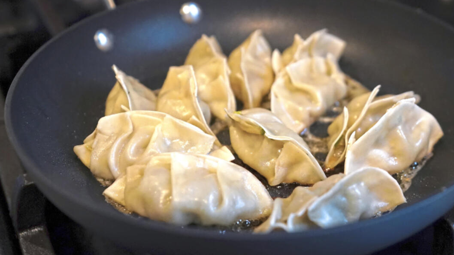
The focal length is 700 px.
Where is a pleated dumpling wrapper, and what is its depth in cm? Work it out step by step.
Position in the image: (192, 191)
Endpoints: (107, 188), (271, 197)
Span in the image = sqrt((271 - 107)^2 + (197 - 188)^2) = 164 px
Physical span ≈ 9.0 cm
Distance = focal length * physical span / span in the image = 700 * 9.0 / 164 = 38.4 cm
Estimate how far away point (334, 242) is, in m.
0.313
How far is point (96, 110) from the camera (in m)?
0.464
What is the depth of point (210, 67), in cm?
50.1
